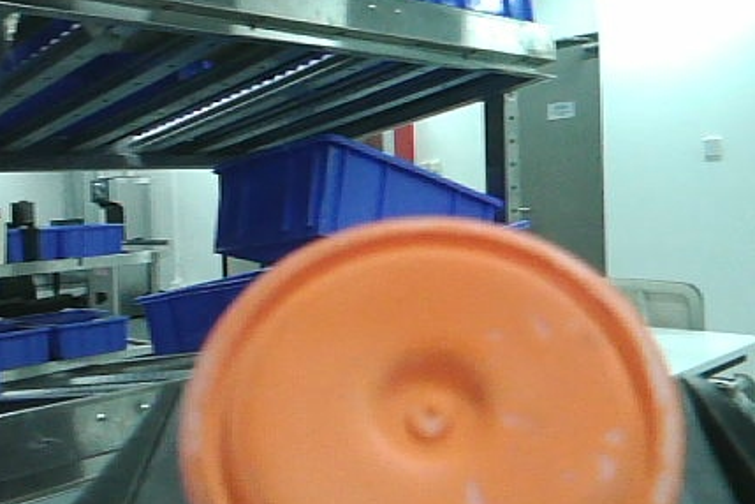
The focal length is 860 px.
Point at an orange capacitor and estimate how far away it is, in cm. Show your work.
Position in the image: (428, 443)
Opposite edges: (180, 434), (685, 434)
Size in pixels = 685 - 180 = 505 px
Real size ≈ 4.8 cm
Distance from the camera = focal length · real size / size in pixels = 860 · 4.8 / 505 = 8.2 cm
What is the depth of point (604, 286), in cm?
8.9
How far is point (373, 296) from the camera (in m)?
0.088
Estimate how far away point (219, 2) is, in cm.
103.4
